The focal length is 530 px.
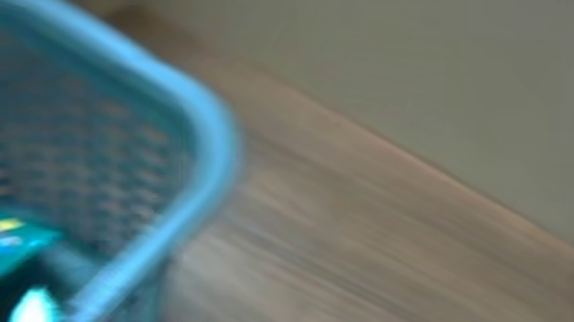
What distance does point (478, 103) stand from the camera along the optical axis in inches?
24.99

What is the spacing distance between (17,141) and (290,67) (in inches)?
15.23

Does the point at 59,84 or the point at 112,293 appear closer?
the point at 112,293

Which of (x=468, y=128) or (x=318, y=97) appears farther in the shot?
(x=318, y=97)

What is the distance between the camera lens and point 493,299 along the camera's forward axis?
611mm

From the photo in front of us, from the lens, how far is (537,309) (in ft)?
2.001

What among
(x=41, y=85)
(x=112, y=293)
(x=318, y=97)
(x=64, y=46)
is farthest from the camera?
(x=318, y=97)

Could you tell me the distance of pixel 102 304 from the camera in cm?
26.0

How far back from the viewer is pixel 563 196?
0.651m

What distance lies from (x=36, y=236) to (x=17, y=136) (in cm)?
8.5

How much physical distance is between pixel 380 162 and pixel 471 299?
220mm

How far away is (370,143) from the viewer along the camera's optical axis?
742 mm

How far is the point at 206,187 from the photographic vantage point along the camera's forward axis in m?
0.306

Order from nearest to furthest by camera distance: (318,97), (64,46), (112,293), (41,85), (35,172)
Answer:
(112,293) → (64,46) → (41,85) → (35,172) → (318,97)

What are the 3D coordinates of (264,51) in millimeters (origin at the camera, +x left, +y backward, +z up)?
(30, -766, 152)

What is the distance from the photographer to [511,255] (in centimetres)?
65.6

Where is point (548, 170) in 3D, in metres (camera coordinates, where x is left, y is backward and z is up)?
(-0.330, -0.639, -0.012)

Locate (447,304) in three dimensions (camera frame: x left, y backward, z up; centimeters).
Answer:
(-18.8, -59.7, -16.9)

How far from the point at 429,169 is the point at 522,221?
14.7 centimetres

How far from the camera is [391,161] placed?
72.7cm

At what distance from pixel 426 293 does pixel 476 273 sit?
7.9cm

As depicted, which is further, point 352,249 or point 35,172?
point 352,249

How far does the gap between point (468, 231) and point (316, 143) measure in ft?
0.768
